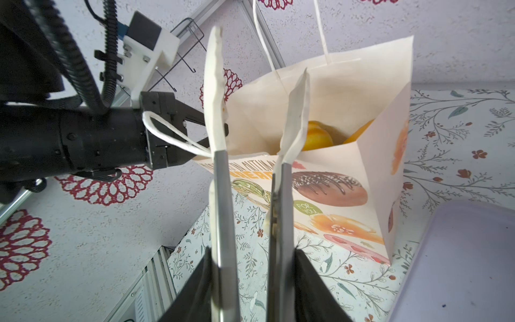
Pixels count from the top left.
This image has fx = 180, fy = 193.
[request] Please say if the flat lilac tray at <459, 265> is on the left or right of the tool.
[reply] Right
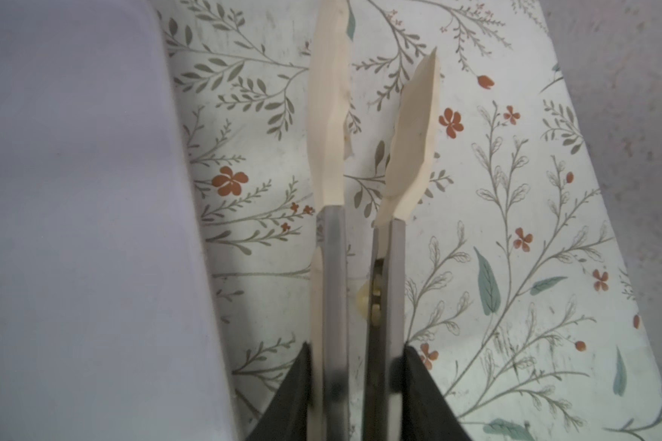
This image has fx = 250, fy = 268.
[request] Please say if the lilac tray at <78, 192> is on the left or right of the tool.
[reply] Left
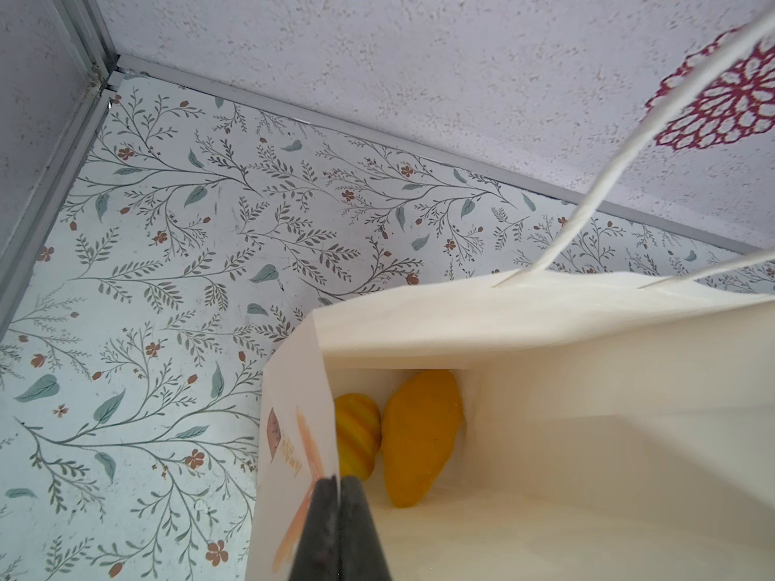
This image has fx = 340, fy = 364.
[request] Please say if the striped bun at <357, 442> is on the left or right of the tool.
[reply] Right
